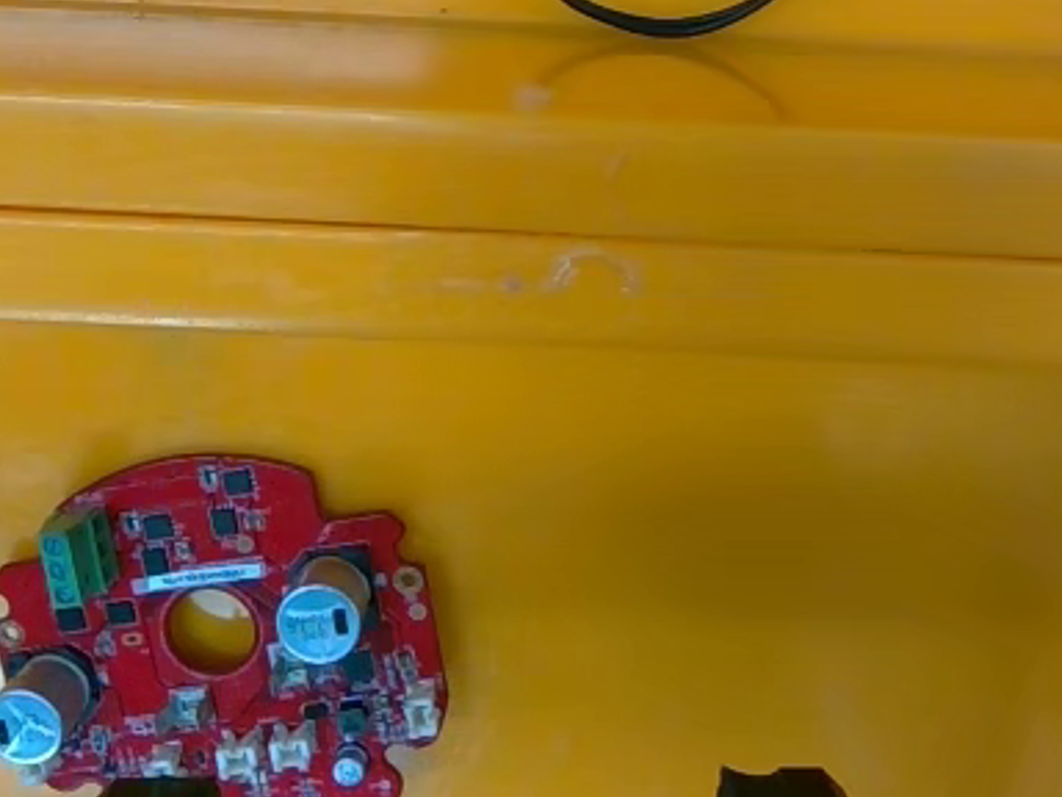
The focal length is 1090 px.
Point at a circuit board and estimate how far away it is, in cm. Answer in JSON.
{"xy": [344, 648], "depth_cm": 20.4}
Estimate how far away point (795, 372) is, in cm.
21.0
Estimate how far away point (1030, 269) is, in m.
0.137
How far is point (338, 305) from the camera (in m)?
0.140
